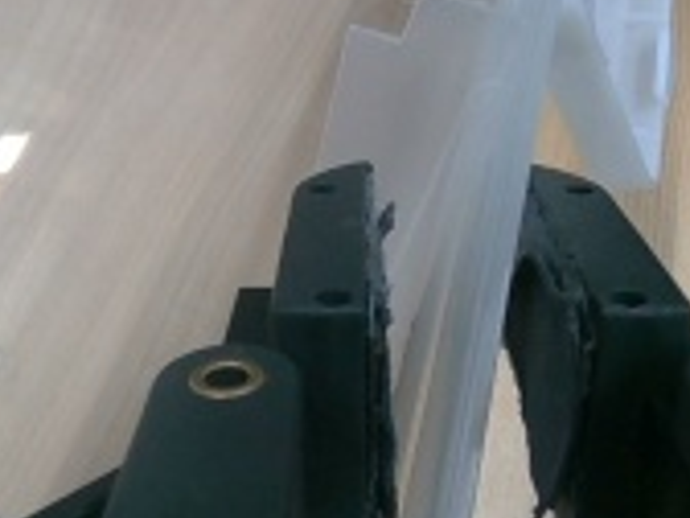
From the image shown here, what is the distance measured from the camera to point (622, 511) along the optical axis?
0.275ft

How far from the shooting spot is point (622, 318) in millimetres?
78

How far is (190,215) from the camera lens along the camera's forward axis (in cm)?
20.5

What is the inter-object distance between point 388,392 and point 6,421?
4.37 inches

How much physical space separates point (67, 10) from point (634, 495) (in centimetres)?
20.0

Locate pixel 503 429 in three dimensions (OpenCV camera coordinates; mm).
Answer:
(34, 37, 190)

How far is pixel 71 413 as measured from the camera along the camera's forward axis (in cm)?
17.5

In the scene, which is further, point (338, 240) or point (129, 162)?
point (129, 162)

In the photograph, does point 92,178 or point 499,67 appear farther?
point 92,178

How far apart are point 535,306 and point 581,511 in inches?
0.85

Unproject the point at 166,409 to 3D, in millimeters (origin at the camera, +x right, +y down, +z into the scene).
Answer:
(-15, 12, 74)

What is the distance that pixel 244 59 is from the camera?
9.22 inches

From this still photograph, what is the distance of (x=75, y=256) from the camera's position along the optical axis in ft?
0.64

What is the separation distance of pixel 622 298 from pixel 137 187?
14.6 centimetres

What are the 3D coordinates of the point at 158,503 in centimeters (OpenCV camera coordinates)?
(-1.3, 1.7, 6.3)

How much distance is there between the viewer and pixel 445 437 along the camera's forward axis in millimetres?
90

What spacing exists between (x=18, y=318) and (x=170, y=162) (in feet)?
0.17

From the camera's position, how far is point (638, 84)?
0.17 metres

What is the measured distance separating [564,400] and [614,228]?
21 millimetres

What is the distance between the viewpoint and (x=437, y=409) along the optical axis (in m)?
0.09
